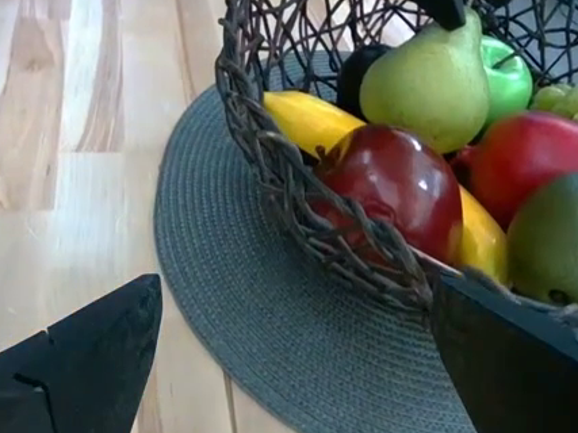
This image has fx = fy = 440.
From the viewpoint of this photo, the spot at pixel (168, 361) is 222 millimetres away.
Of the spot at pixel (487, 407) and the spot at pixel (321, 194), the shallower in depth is the spot at pixel (487, 407).
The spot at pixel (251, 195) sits 298 millimetres from the camera.
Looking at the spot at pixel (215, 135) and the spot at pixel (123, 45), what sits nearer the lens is the spot at pixel (215, 135).
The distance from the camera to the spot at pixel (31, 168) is 277 millimetres.
